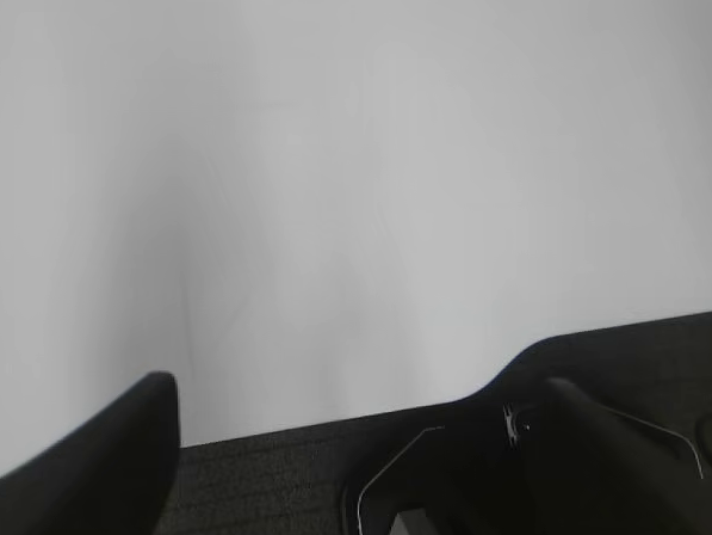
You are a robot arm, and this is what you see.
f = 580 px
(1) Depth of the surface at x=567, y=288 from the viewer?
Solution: 323 millimetres
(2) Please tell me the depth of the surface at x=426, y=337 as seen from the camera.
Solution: 316 millimetres
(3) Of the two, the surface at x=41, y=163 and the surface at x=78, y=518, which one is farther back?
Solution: The surface at x=41, y=163
